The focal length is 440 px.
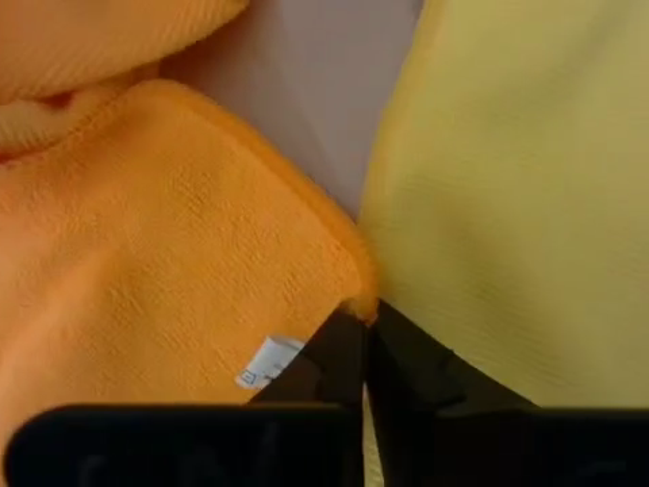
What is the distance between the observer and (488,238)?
104mm

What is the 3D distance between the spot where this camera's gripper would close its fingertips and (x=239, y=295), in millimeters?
38

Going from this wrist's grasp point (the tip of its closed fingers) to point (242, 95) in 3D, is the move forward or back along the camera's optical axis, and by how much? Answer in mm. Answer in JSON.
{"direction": "forward", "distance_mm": 29}

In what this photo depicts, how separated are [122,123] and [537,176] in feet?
0.396

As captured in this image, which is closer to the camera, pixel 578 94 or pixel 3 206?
pixel 578 94

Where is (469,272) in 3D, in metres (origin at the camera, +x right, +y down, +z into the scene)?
(0.035, 0.007, 0.106)

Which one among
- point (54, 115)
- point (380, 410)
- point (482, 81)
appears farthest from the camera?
point (54, 115)

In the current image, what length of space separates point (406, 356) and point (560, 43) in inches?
3.36

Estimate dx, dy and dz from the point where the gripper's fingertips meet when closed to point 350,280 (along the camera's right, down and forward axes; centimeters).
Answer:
(-0.5, -1.1, 0.1)

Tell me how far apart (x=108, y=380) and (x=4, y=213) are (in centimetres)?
6.4

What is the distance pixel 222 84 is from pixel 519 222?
99mm

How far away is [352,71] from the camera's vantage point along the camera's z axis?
0.128 meters

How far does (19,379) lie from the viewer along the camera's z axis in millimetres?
138

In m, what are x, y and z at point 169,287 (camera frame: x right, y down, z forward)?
(-0.046, 0.013, 0.130)

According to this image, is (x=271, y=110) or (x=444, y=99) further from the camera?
(x=271, y=110)

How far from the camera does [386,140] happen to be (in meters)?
0.115

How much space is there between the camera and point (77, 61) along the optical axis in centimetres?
12.3

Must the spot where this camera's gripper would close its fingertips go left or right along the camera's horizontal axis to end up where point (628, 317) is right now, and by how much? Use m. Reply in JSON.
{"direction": "right", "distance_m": 0.054}

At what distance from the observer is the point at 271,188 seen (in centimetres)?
12.3

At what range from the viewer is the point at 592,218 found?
97 mm

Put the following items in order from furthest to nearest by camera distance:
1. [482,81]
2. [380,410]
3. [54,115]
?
[54,115]
[482,81]
[380,410]

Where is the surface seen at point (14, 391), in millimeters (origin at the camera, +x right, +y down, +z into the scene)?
(-99, 47, 138)

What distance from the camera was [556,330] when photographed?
0.098 m

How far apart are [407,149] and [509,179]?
0.084 feet

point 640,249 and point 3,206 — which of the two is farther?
point 3,206

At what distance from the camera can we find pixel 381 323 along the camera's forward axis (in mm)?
89
